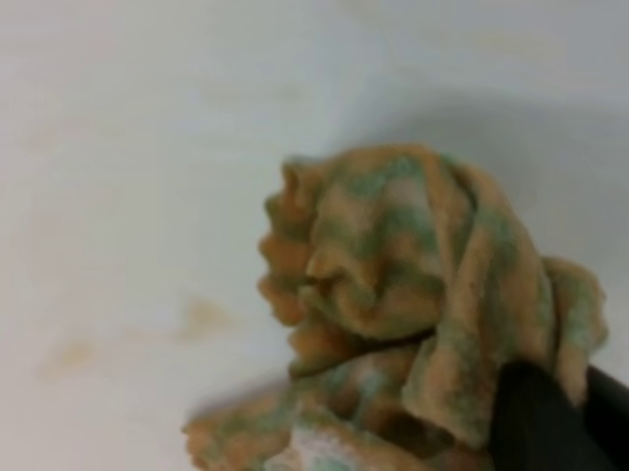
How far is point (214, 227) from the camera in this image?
17.6 centimetres

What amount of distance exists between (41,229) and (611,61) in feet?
0.56

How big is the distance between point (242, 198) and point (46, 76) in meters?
0.07

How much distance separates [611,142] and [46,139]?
0.536 ft

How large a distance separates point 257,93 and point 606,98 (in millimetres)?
98

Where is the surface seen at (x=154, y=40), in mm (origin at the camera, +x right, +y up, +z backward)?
(-44, 63, -178)

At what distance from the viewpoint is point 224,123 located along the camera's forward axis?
17.6 centimetres

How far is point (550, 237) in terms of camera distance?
16.8 centimetres

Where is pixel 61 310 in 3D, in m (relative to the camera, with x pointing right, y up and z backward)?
(-0.073, -0.017, -0.182)

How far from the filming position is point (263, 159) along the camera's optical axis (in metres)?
0.17

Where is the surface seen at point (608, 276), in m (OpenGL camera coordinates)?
(0.085, -0.006, -0.168)

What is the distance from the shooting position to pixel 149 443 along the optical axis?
180 mm

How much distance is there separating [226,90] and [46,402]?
0.11 m

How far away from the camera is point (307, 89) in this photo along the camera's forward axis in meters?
0.17

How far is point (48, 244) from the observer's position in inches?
7.16

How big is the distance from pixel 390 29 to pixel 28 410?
15.7 cm

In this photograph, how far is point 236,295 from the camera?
17.6cm

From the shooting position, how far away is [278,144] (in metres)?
0.17
